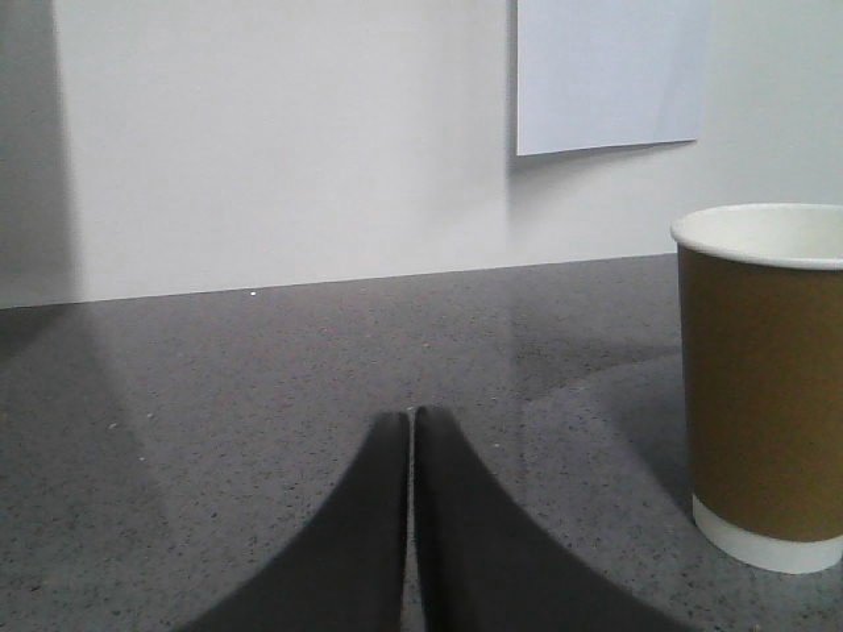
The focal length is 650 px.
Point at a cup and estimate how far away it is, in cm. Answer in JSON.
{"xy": [763, 383], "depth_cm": 23.2}
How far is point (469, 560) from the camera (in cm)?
7.1
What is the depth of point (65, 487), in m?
0.337
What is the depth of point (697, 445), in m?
0.270
